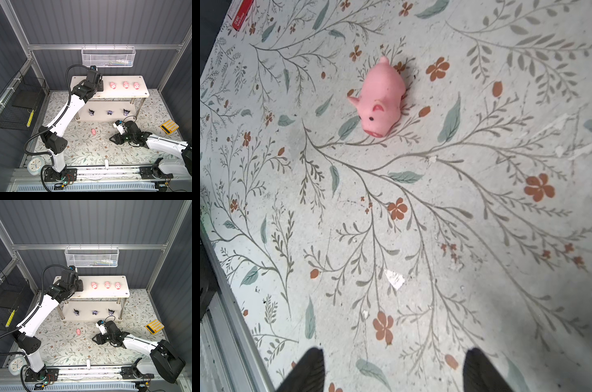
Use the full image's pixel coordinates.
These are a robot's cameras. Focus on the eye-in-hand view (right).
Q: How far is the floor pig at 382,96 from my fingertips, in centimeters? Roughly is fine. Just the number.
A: 15
